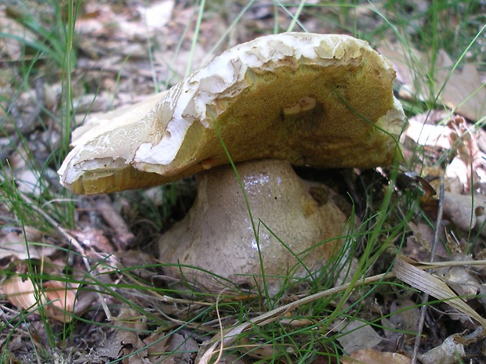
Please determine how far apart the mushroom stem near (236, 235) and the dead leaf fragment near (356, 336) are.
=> 7 cm
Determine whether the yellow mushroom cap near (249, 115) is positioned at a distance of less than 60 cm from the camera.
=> yes
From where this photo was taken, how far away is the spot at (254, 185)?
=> 30 cm
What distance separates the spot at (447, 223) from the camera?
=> 31 cm
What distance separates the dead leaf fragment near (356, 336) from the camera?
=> 26 cm
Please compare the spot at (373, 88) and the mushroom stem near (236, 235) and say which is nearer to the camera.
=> the spot at (373, 88)
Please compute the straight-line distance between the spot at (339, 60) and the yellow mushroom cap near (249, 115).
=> 4 cm
